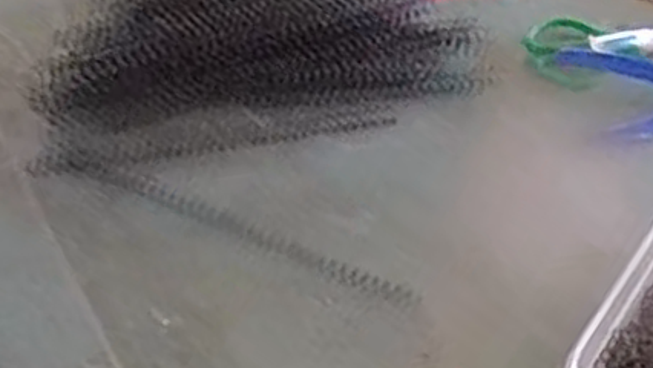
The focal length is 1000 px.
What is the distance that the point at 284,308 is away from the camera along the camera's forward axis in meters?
0.523

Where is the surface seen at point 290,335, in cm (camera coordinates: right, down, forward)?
(-1.8, 7.7, 51.1)

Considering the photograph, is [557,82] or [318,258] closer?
[318,258]

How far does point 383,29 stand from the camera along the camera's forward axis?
0.631 m

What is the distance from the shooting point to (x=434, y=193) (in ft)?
1.895

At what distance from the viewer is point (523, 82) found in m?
0.633

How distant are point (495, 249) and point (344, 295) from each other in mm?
92

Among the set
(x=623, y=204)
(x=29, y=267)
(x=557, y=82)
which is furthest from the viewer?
(x=557, y=82)

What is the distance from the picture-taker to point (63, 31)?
624 millimetres

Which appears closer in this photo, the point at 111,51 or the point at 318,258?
the point at 318,258

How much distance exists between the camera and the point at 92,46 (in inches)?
24.25

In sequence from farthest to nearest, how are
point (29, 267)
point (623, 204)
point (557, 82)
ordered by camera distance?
1. point (557, 82)
2. point (623, 204)
3. point (29, 267)

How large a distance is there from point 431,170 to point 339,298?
0.106 meters

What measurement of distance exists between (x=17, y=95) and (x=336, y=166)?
0.190 m

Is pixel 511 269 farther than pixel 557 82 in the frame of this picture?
No

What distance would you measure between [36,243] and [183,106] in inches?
4.89

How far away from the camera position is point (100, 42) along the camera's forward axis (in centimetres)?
61.9

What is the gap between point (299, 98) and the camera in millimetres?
604

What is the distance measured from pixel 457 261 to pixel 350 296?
6.5 centimetres

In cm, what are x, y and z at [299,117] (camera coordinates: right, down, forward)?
(-1.6, -4.0, 59.9)

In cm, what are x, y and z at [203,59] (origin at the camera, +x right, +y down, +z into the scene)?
(-7.6, -7.7, 61.5)

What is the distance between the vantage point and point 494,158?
1.957 ft

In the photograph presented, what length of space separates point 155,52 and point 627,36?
0.306 metres
